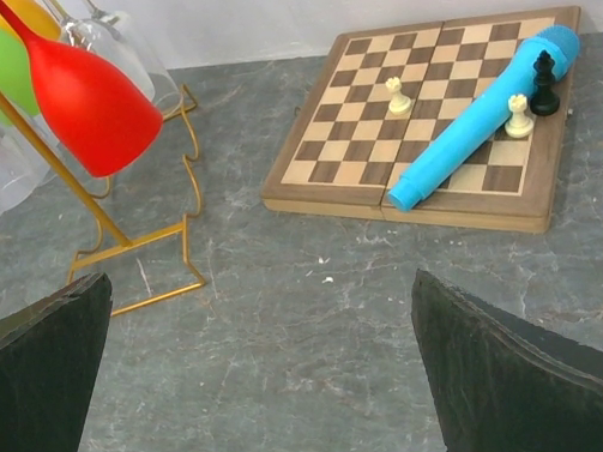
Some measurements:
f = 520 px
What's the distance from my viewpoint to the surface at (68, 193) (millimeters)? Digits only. 767
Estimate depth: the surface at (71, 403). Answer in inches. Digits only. 4.6
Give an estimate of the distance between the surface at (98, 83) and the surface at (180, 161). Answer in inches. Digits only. 12.3
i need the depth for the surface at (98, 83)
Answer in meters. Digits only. 0.400
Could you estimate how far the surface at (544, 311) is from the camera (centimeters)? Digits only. 41.5
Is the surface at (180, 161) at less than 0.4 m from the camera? nope
